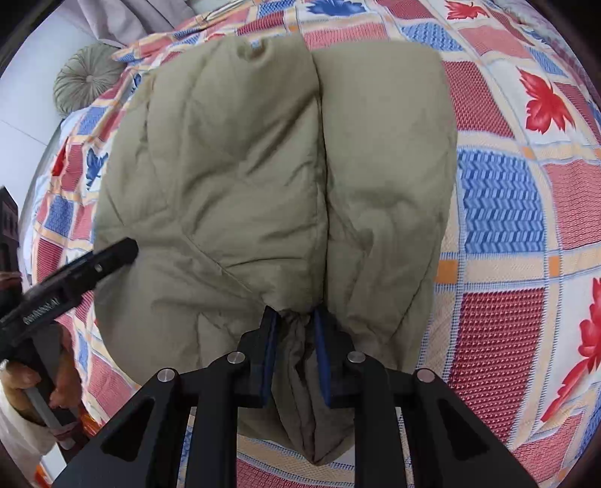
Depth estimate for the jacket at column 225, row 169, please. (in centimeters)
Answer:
The camera is 11.1 cm from the jacket at column 225, row 169.
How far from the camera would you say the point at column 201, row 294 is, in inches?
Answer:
That's 4.7 in.
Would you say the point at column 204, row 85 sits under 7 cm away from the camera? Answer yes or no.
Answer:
no
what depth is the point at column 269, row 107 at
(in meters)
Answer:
It's about 0.103 m away.
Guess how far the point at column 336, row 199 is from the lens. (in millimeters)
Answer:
Somewhere near 104 mm.
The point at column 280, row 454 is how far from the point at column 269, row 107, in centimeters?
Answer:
Looks like 25.4 cm.
